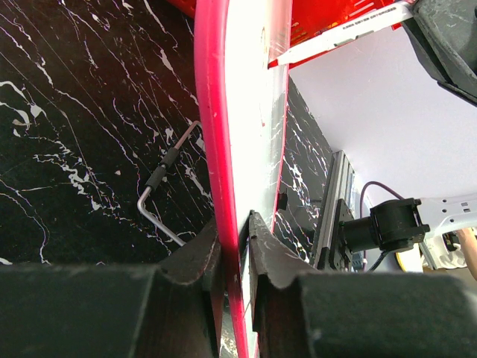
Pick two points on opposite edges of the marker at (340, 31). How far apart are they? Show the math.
Real span: about 1.0 cm
Edges: (338, 25), (345, 43)
Span in the image = sqrt((345 - 338)^2 + (43 - 25)^2) = 19 px
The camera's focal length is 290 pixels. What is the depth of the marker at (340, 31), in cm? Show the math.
Distance from the camera = focal length * real span / span in the image = 290 * 1.0 / 19 = 15.3 cm
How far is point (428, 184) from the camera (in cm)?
81.1
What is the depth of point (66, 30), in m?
0.254
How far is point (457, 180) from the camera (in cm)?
77.8
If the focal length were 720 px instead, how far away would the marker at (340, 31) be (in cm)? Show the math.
Distance from the camera = focal length * real span / span in the image = 720 * 1.0 / 19 = 37.9 cm
